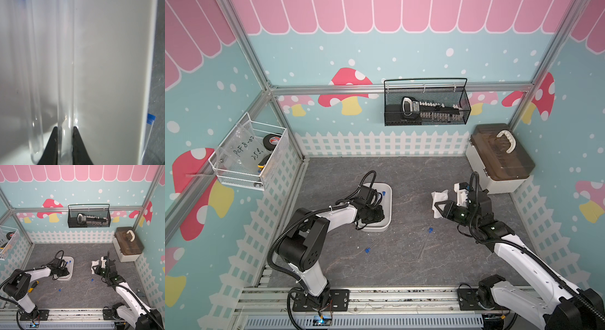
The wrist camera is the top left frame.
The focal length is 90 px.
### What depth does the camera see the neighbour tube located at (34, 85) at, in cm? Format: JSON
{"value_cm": 8.0}

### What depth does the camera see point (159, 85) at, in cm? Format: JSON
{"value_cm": 27.6}

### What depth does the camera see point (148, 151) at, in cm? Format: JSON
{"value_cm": 29.0}

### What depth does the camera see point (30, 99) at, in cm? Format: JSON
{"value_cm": 7.9}

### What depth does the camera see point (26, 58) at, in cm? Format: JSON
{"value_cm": 7.2}

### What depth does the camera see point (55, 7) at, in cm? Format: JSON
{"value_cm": 8.1}

